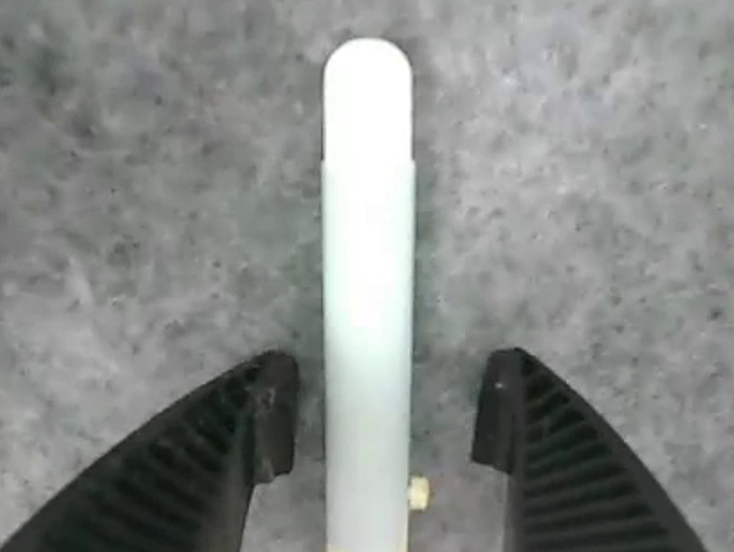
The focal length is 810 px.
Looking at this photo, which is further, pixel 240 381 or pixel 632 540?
pixel 240 381

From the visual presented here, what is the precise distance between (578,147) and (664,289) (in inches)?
1.08

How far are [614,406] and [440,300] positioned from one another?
0.114 ft

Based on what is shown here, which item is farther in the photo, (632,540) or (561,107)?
(561,107)

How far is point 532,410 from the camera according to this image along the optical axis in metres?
0.11

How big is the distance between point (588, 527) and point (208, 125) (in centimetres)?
6.8

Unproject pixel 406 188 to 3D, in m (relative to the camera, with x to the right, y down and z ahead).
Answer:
(0.005, -0.011, 0.104)

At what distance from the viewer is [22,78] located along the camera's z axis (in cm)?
10.3

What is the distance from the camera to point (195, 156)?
0.11 metres

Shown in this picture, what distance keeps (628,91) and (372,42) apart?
0.127ft

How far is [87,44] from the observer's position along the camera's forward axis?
103 mm

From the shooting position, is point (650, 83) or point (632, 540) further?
point (650, 83)

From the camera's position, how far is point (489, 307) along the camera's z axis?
12.2 centimetres

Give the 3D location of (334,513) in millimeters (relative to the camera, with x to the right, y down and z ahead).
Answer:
(-5, 34, 119)

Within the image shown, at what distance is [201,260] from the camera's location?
11.4 cm

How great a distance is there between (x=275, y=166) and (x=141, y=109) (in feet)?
0.06

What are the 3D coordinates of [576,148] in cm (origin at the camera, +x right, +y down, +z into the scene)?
(3.0, -1.8, 11.6)

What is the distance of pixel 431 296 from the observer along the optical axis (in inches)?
4.74

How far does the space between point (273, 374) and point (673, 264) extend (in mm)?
63

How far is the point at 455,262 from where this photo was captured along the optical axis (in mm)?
119

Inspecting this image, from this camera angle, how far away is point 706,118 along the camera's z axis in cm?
11.7
